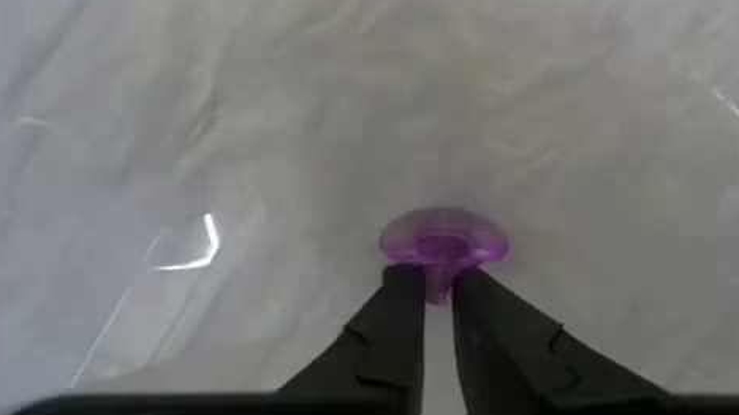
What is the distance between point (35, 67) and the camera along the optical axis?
0.08m

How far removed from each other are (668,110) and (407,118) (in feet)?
0.16

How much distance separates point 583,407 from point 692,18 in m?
0.07

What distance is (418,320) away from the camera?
78 mm

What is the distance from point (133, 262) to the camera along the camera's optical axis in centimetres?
10.0

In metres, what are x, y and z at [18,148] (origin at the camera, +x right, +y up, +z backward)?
(-0.060, 0.010, -0.089)

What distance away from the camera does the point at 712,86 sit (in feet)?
0.30

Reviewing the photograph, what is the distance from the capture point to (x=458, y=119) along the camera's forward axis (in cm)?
9.1

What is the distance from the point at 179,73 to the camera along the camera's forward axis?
85mm

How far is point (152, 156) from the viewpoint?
0.09m

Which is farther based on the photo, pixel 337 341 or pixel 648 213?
pixel 648 213

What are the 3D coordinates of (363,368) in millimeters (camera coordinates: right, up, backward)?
(-1, -20, -64)

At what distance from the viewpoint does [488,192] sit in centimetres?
9.7

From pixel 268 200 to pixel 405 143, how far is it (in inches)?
1.08

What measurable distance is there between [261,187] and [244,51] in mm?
24

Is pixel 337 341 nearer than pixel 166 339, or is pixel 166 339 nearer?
pixel 337 341

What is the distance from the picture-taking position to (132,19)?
0.08 meters

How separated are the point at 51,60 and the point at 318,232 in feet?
0.17

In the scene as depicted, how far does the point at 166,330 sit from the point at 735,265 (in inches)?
4.87

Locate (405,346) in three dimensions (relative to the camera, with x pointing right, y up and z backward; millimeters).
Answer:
(5, -19, -70)

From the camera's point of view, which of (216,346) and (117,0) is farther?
(216,346)
